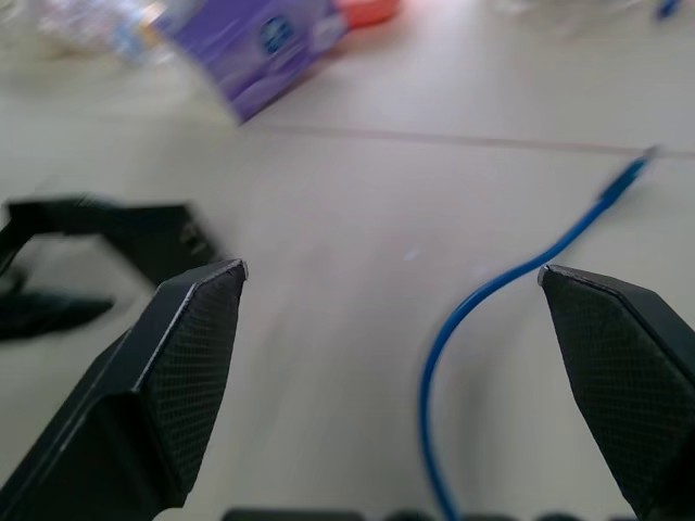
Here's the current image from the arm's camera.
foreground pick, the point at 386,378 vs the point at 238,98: the point at 386,378
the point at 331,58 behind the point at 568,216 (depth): 15 cm
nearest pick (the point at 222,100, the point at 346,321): the point at 346,321
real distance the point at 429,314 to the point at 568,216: 8 cm
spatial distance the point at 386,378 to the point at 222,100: 25 cm
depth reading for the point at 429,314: 18 cm
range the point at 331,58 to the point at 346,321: 25 cm
